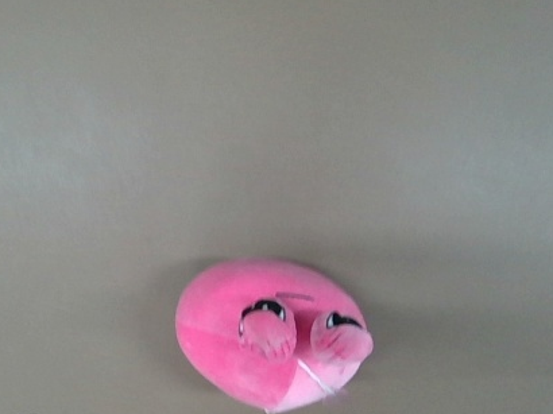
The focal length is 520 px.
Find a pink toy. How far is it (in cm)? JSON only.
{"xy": [273, 333], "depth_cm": 41.0}
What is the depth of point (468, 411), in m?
0.630
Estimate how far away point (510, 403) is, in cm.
63.1
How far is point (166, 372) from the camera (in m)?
0.607
